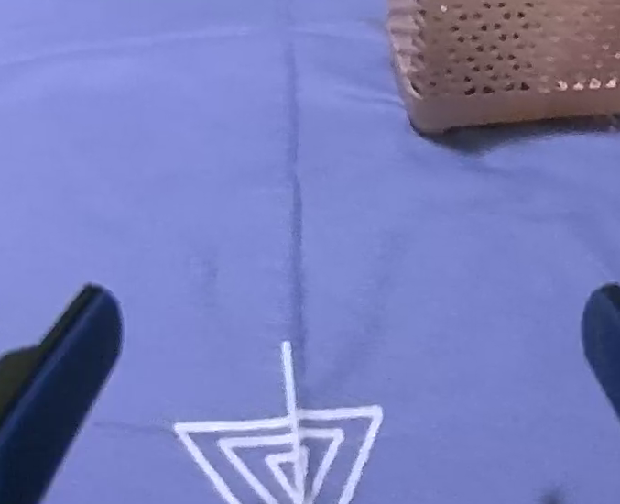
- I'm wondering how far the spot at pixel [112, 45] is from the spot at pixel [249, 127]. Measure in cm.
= 14.6
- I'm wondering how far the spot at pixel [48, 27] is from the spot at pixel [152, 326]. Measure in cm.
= 29.4
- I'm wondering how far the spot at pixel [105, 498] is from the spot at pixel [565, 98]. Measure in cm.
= 30.3
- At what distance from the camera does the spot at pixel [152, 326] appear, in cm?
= 24.7
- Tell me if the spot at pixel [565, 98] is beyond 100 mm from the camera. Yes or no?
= Yes
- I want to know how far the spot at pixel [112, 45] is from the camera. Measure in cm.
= 37.1
